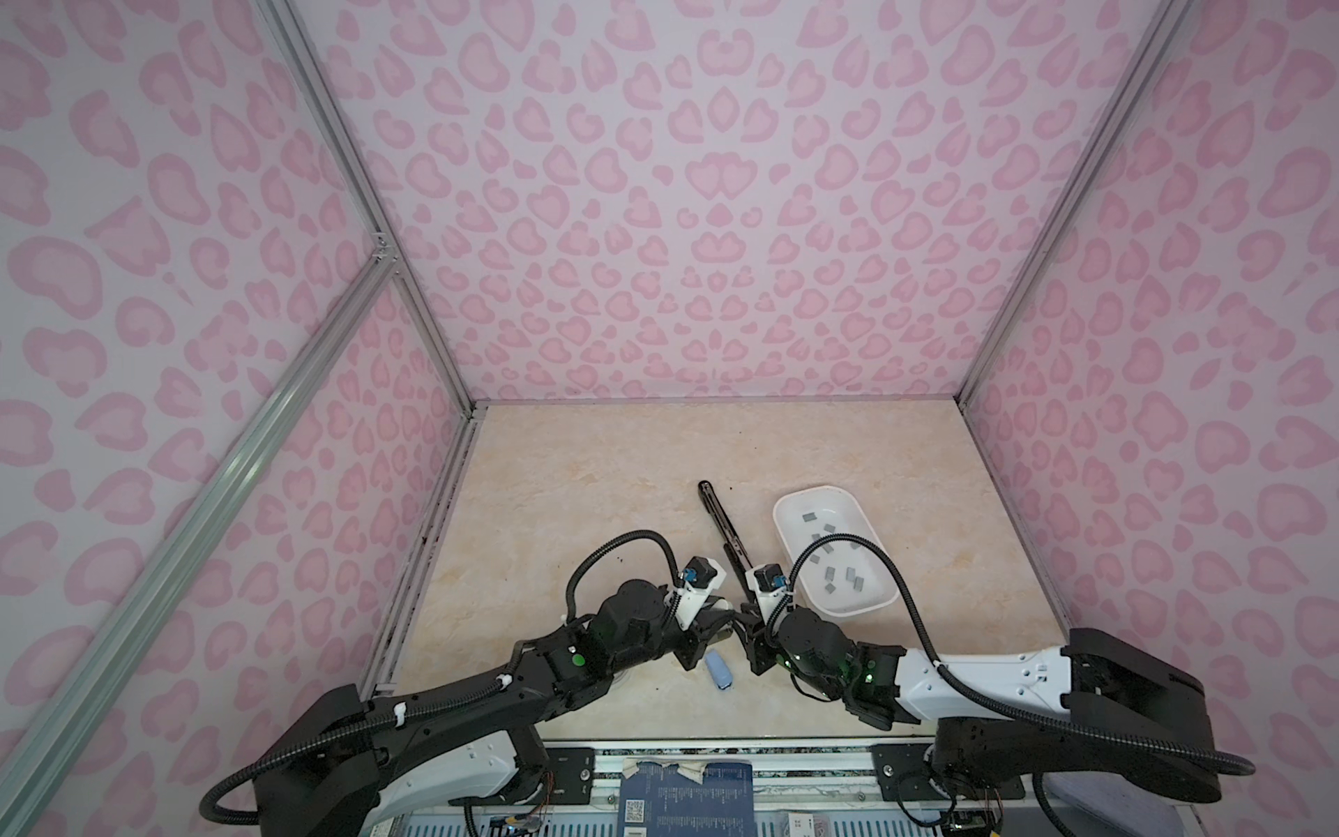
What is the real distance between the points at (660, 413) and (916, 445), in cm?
57.4
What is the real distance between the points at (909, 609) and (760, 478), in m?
0.504
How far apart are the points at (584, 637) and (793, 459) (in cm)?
63.9
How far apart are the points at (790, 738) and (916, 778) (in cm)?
17.9
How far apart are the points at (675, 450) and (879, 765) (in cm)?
67.5
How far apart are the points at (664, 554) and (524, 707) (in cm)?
21.8
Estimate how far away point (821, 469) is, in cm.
110.7
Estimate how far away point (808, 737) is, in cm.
79.6
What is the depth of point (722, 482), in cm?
108.7
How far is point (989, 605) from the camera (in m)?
0.914
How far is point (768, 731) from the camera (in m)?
0.791
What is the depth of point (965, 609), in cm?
91.3
